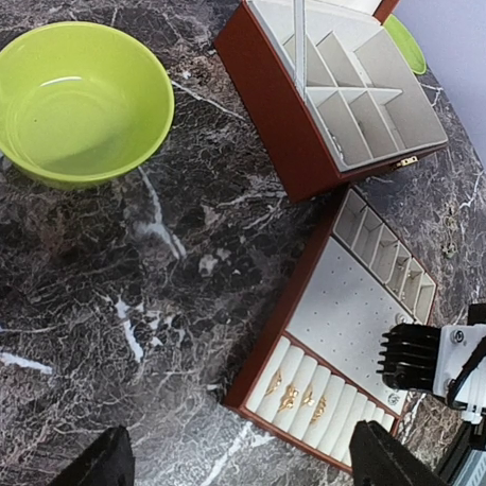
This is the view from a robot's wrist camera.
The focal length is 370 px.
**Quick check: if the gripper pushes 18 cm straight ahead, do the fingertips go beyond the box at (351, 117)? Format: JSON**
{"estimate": false}

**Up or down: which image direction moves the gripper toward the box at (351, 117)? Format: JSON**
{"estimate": "up"}

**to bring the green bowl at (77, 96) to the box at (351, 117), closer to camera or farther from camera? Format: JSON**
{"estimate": "farther"}

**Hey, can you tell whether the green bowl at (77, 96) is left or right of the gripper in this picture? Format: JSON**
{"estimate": "left"}

